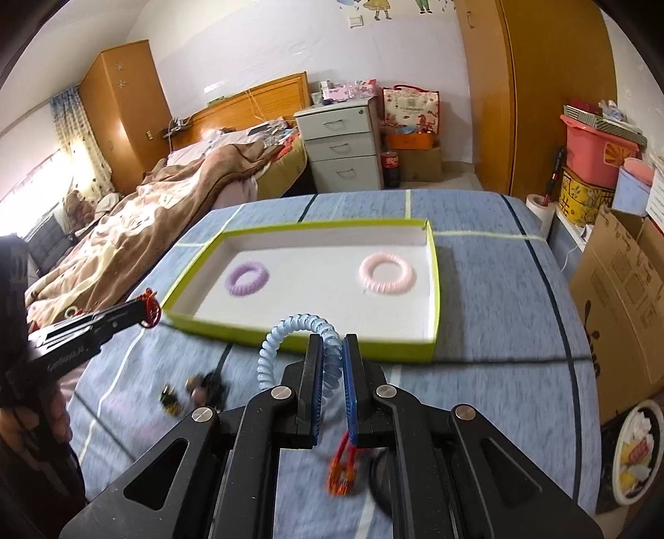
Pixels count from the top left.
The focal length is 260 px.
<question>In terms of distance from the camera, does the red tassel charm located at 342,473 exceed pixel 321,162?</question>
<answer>Nope.</answer>
